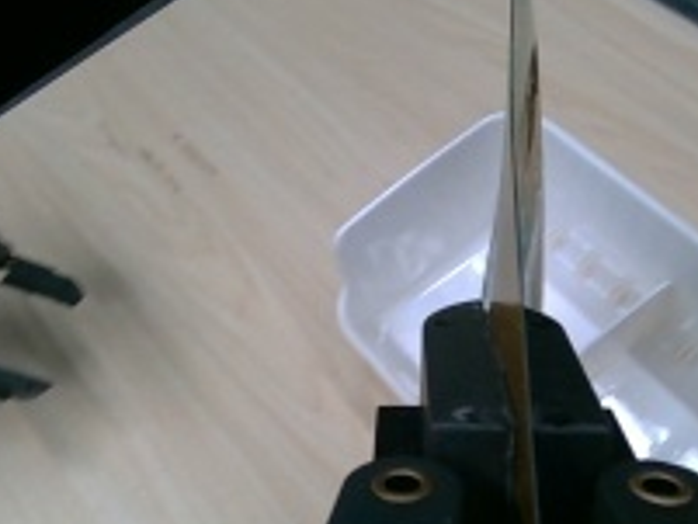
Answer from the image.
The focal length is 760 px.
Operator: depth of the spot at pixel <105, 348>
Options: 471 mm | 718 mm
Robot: 471 mm
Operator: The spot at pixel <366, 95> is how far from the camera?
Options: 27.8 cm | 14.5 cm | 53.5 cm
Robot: 53.5 cm
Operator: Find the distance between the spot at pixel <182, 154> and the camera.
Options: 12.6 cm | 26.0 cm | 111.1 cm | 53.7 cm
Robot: 53.7 cm
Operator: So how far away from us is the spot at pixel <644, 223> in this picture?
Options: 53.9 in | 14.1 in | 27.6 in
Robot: 14.1 in
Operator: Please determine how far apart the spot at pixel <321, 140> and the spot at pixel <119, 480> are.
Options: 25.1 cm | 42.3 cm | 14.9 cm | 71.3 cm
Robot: 25.1 cm
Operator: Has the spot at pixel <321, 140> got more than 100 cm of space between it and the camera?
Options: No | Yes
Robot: No
